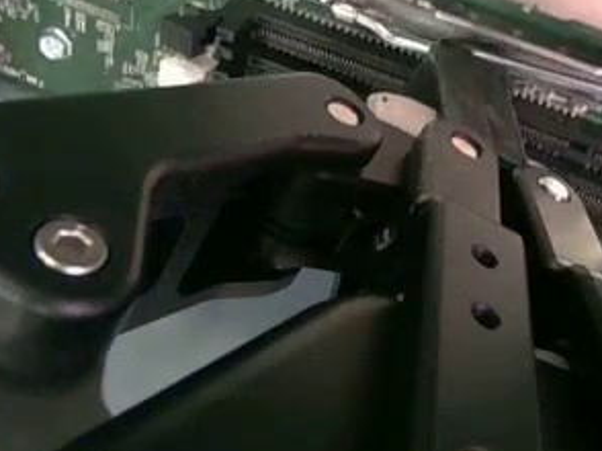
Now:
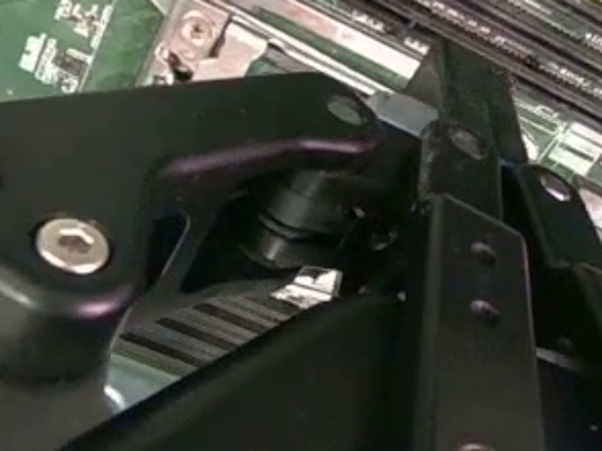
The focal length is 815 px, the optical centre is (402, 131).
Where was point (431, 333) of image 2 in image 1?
on the gripper
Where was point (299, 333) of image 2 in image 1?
on the gripper
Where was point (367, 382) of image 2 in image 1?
on the gripper
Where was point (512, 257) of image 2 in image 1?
on the gripper
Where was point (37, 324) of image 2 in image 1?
on the gripper
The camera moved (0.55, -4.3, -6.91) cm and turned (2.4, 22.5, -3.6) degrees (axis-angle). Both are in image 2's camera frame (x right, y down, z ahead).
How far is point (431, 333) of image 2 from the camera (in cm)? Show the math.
Match in image 1: it moves with the camera, so can't triangulate
Depth ≈ 7.8 cm
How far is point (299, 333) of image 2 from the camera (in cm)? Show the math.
Match in image 1: it moves with the camera, so can't triangulate
Depth ≈ 8.1 cm
